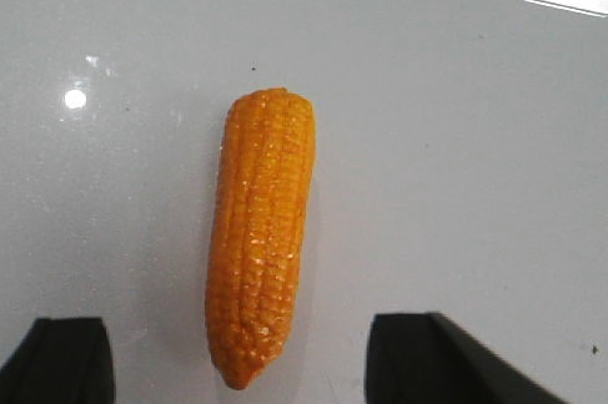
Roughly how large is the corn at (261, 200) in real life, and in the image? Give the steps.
True span ≈ 13.3 cm
Edges: (238, 388), (276, 89)
Span in the image = √((276 − 238)² + (388 − 89)²) = 301 px
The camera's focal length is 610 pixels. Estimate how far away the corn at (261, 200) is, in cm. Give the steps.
Distance = focal length × true span ÷ span in the image = 610 × 13.3 ÷ 301 = 27.0 cm
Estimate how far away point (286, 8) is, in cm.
35.5
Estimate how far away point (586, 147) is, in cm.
33.4
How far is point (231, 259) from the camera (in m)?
0.252
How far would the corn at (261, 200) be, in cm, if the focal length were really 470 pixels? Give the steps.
Distance = focal length × true span ÷ span in the image = 470 × 13.3 ÷ 301 = 20.8 cm
